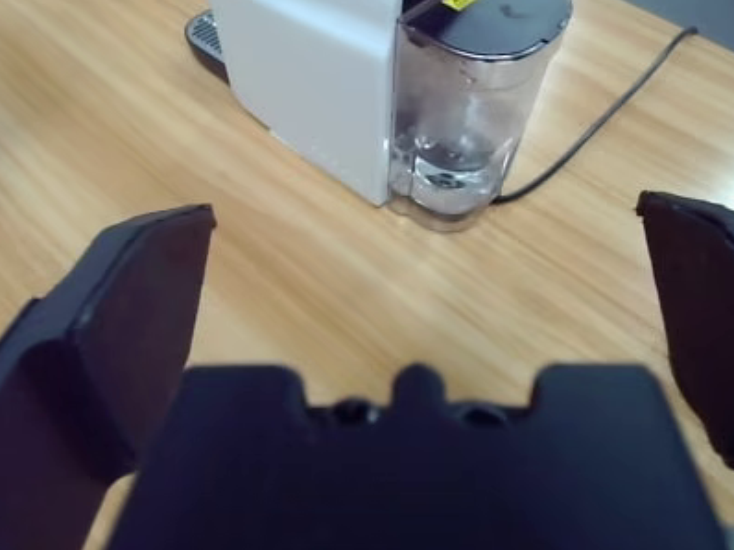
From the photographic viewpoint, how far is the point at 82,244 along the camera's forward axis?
41.0cm

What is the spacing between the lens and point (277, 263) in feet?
1.327

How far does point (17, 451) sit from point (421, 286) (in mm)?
333

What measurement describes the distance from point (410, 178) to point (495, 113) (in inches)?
3.46

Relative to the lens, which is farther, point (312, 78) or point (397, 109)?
point (312, 78)

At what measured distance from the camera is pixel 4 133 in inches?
18.29

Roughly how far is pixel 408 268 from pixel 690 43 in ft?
1.413

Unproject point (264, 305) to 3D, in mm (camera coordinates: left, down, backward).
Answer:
(70, 20, -386)

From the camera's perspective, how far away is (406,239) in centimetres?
41.6

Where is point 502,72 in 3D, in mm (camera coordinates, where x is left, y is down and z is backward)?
(-73, -109, -285)

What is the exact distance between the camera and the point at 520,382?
0.358 meters

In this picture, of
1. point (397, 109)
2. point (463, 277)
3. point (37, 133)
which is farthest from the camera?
point (37, 133)

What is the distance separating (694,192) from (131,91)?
1.637ft

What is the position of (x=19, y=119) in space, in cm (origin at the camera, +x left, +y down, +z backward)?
(28.8, -13.1, -47.3)

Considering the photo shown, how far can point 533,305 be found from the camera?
38.8 centimetres

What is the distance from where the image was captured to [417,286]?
39.5cm

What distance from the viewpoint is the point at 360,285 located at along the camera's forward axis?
395mm

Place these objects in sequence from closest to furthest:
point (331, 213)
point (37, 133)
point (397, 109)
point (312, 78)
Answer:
1. point (397, 109)
2. point (312, 78)
3. point (331, 213)
4. point (37, 133)

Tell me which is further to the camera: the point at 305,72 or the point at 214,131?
the point at 214,131

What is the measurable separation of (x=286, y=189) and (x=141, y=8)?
0.933ft

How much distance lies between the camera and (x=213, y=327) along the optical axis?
37.7 centimetres

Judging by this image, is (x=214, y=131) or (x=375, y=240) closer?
(x=375, y=240)

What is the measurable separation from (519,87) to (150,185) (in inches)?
11.48
